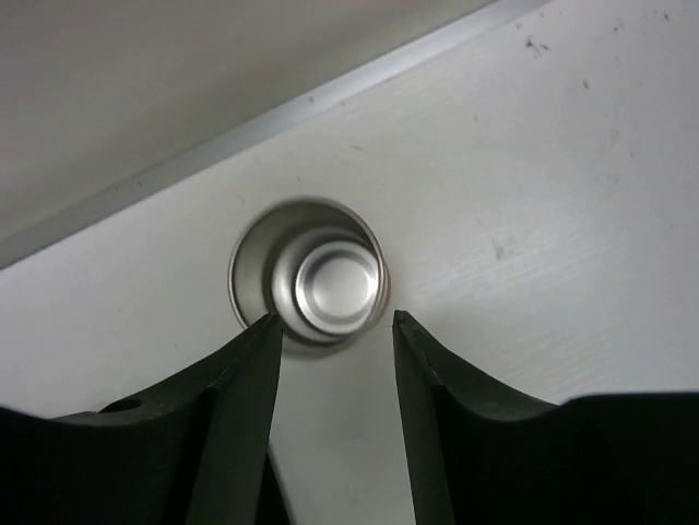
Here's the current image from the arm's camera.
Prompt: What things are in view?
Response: A round metal cup sits on a scuffed white surface by a raised edge, with two black gripper fingers in front.

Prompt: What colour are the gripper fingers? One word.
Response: Black

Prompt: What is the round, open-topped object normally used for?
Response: Holding drinks

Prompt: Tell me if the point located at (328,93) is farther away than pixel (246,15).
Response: Yes.

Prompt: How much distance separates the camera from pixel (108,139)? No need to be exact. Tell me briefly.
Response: 271 mm.

